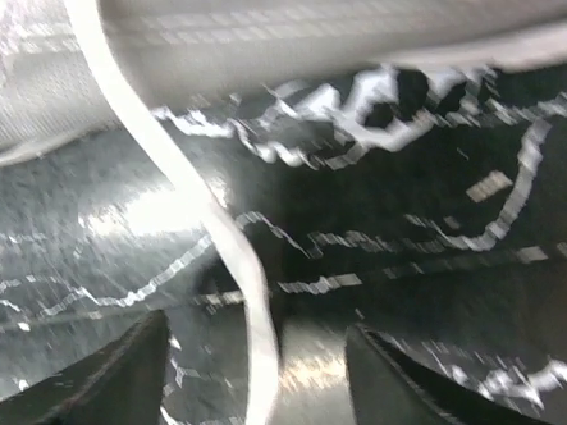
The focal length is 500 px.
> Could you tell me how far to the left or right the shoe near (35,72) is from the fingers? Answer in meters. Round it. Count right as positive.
-0.04
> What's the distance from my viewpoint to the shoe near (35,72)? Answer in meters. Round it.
0.09
